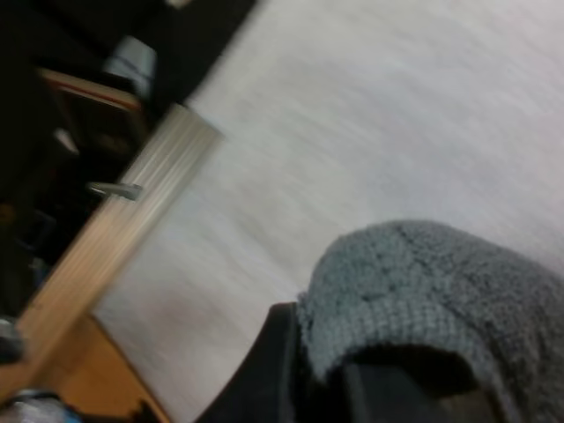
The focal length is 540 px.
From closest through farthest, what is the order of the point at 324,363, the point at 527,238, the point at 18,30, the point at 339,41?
1. the point at 324,363
2. the point at 527,238
3. the point at 339,41
4. the point at 18,30

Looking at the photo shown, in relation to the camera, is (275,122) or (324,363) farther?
(275,122)

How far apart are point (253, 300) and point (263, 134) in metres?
0.183

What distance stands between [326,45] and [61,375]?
466mm

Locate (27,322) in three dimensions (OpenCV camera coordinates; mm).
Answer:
(-308, 122, 639)

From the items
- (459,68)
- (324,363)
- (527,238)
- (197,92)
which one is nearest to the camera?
(324,363)

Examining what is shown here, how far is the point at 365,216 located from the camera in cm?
49.7

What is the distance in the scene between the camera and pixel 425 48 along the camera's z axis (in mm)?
526

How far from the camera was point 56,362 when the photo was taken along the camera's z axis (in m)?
0.607

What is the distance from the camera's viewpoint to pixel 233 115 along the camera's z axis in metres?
0.617

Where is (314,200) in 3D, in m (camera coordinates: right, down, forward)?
(0.025, -0.019, 0.528)

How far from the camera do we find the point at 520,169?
446mm

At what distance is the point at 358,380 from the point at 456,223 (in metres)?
0.400

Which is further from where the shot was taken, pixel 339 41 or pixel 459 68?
pixel 339 41

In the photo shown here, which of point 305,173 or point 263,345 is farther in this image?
point 305,173

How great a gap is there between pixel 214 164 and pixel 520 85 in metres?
0.320

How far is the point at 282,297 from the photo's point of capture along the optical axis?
0.509 meters

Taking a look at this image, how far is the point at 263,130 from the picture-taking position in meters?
0.589

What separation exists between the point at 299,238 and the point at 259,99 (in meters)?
0.181

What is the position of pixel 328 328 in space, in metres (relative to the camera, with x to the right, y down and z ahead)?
(0.007, 0.019, 0.094)

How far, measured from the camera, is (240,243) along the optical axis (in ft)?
1.814

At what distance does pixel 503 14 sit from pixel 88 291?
0.515 metres

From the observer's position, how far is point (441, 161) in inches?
18.91
